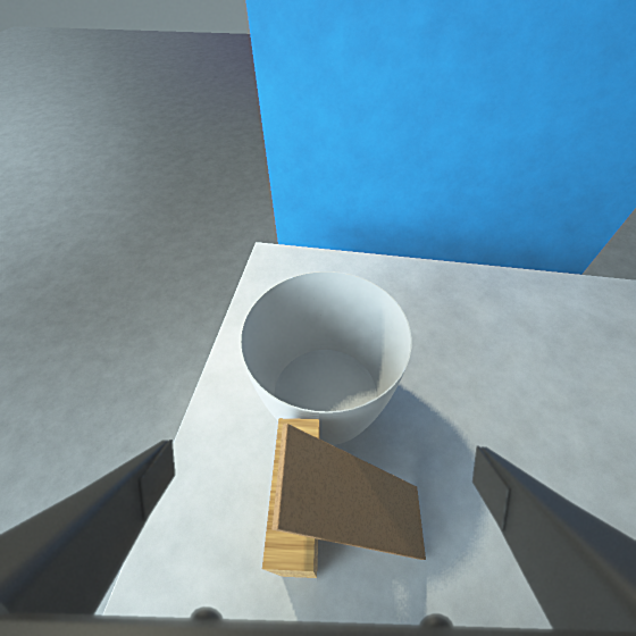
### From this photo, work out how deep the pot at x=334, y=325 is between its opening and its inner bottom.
0.161 m

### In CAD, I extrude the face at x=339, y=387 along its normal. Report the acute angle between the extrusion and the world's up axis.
0°

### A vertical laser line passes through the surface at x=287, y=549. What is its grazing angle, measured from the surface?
90°

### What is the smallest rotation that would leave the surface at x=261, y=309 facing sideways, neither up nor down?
2°

